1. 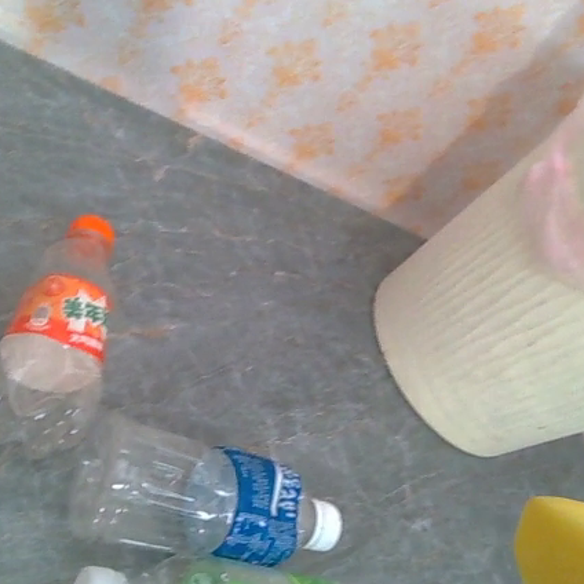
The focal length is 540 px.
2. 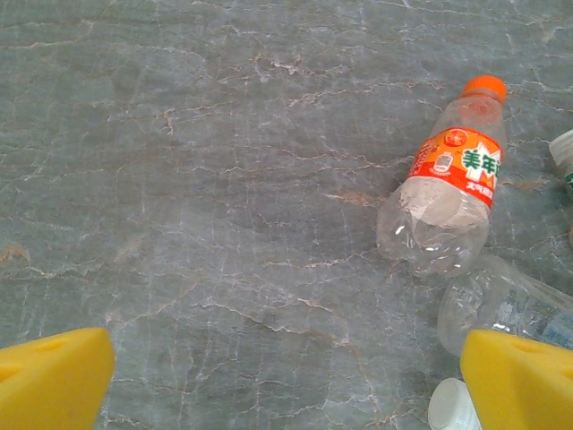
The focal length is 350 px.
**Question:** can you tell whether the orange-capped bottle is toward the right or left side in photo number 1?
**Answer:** left

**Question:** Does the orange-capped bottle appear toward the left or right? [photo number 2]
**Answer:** right

